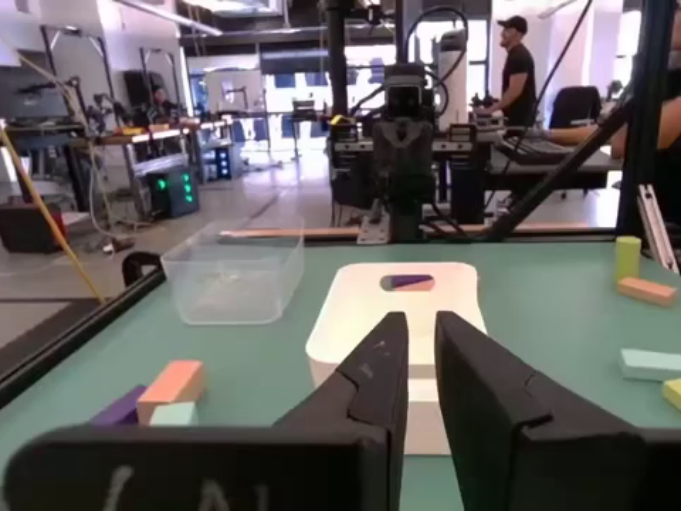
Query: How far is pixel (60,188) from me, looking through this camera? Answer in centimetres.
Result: ~397.7 cm
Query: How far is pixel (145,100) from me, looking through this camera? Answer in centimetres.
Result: ~454.8 cm
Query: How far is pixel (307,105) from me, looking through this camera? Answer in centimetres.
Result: ~450.1 cm
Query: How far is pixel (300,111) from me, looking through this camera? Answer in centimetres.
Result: ~445.9 cm
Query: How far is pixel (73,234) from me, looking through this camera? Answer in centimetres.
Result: ~389.9 cm
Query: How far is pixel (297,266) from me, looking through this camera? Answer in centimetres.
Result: ~63.6 cm
